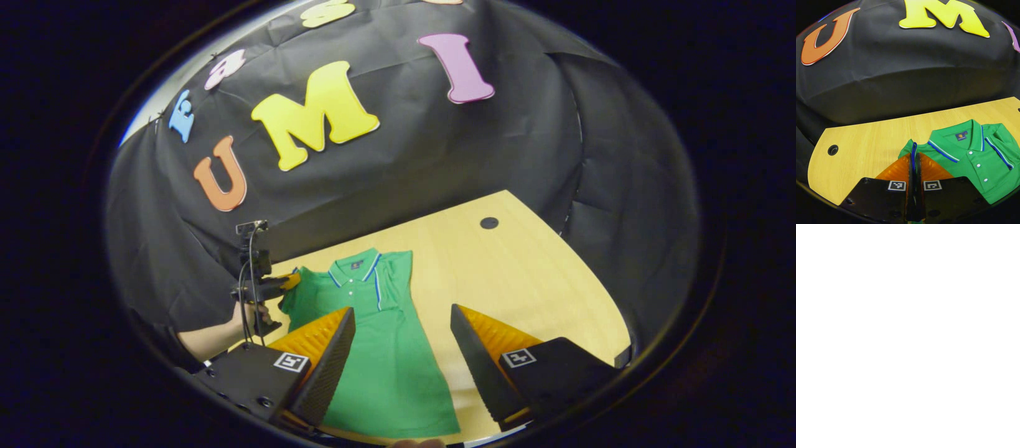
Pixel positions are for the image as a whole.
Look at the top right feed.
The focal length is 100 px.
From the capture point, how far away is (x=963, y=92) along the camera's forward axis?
0.323 meters

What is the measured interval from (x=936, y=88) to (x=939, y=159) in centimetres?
23.8

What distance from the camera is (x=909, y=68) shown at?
25.9 centimetres

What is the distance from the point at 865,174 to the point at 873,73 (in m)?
0.310

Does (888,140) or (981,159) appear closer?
(981,159)

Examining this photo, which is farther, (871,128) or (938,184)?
(871,128)

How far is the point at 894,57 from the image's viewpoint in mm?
238

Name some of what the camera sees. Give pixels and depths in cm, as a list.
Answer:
- green polo shirt (984,161): 15.2 cm
- wooden table (863,149): 25.2 cm

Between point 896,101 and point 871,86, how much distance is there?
98mm

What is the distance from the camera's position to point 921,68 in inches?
10.33

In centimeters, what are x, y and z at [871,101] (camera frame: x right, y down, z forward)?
(-12.3, -4.1, 31.4)

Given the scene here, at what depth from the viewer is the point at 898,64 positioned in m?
0.251

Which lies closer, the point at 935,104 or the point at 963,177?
the point at 963,177

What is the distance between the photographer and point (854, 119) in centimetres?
35.4

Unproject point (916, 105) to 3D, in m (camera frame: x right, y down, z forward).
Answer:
(0.029, -0.027, 0.339)

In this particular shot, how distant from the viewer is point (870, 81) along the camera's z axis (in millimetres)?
274

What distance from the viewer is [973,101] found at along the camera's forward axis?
1.162 ft

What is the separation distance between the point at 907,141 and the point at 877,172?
4.88 inches
